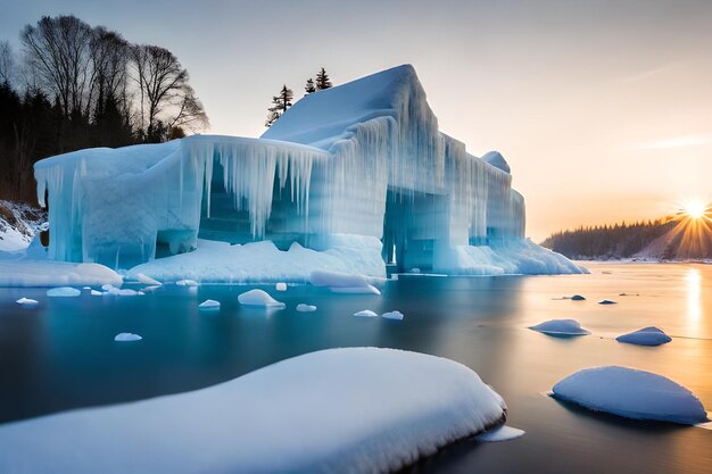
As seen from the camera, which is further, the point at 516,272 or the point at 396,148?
the point at 516,272

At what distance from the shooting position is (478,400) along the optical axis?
2.76 m

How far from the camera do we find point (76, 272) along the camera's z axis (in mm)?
12578

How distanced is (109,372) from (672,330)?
293 inches

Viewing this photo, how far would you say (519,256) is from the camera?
27.0 meters

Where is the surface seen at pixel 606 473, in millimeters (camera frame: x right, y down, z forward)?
(1122, 1058, 2164)

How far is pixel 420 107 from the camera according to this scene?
21.2 metres

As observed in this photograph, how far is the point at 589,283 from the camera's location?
1956 centimetres

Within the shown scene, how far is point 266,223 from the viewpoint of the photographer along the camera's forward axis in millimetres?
18453

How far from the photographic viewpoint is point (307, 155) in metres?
15.6

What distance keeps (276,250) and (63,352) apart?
34.4 ft

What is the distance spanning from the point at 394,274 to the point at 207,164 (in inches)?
433

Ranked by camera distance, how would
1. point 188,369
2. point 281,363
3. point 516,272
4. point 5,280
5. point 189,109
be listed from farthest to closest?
point 189,109
point 516,272
point 5,280
point 188,369
point 281,363

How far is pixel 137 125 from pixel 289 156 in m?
20.7

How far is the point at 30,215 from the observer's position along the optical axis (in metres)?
24.9

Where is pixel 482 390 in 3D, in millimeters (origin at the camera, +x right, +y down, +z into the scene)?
(761, 922, 2904)

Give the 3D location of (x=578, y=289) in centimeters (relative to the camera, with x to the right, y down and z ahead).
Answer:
(735, 173, 1598)

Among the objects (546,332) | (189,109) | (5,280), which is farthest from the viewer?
(189,109)

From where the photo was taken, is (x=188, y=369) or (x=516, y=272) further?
(x=516, y=272)

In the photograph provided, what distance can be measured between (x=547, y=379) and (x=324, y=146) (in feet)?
46.8

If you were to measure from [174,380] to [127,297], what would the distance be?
7.33 metres

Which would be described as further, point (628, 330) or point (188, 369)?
point (628, 330)

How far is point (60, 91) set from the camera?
27.6 meters
